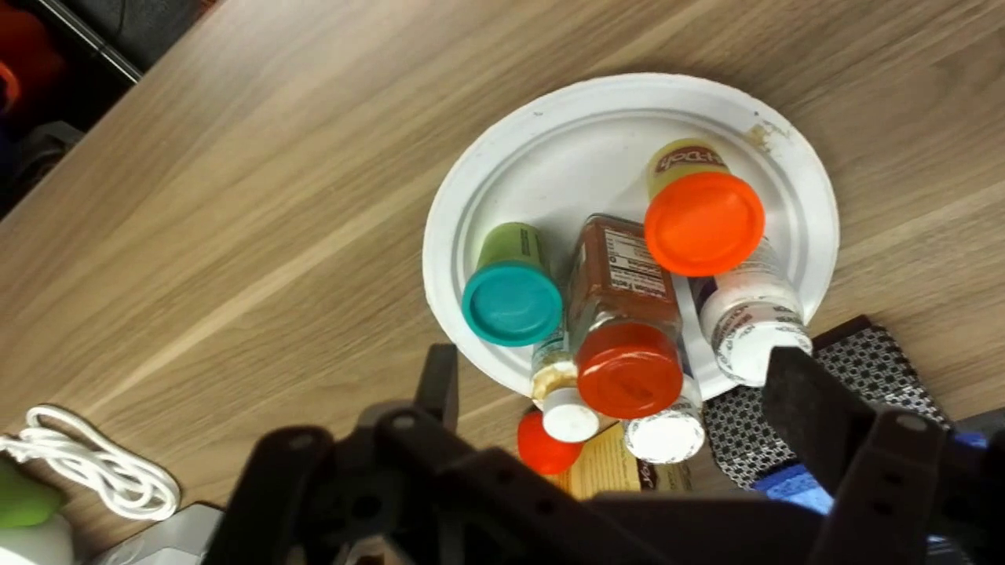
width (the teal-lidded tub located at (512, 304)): 46 millimeters.
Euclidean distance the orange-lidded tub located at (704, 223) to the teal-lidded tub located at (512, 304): 100 millimeters.
